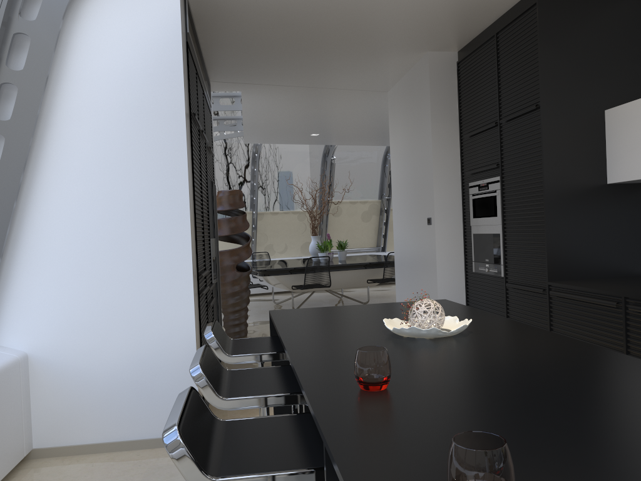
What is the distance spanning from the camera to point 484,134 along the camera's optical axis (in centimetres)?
473

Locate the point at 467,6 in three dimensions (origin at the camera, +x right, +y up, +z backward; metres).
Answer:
(1.10, 1.74, -4.14)

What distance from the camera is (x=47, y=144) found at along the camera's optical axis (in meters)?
3.29

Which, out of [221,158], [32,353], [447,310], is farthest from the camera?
[221,158]

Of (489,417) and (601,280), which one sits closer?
(489,417)

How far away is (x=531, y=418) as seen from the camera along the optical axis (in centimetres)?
119

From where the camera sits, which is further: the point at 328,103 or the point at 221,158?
the point at 221,158

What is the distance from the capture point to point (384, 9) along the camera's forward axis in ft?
13.5

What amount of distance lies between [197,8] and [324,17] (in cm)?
95

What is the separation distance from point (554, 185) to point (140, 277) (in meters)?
2.82

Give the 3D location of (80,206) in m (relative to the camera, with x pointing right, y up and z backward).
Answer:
(-1.43, 0.20, -3.32)

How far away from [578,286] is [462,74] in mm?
2449

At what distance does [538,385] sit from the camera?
1.42 metres

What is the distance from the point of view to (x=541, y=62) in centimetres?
382

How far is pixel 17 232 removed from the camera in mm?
3274

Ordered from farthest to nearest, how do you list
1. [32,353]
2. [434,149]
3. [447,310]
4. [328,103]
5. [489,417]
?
[328,103] > [434,149] > [32,353] > [447,310] > [489,417]

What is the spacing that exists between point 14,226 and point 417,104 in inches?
150

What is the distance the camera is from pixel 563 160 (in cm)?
385

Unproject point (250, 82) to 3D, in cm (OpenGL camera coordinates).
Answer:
(-76, 170, -596)

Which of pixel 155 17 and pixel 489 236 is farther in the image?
pixel 489 236

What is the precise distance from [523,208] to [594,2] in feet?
4.94

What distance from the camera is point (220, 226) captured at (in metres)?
6.74

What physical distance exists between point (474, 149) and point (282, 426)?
3.94 m
